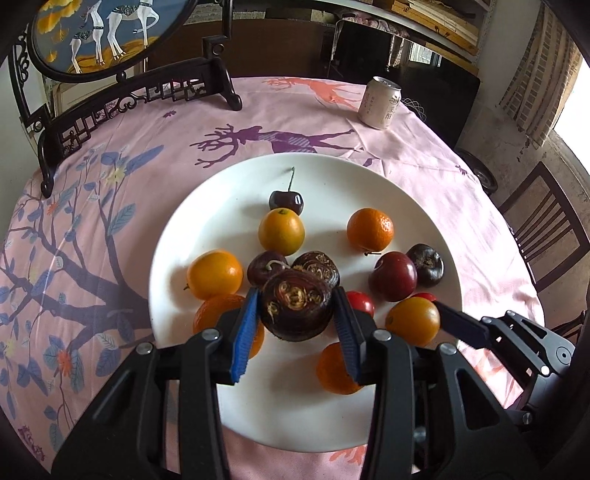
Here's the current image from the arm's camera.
Q: Does the drink can at 382,97 fall short of being as far from the camera as the dark brown wrinkled fruit at 295,302?
A: no
Q: Sweeping upward from the bottom border of the picture, would the drink can at 382,97 be reached after the dark brown wrinkled fruit at 295,302?
A: yes
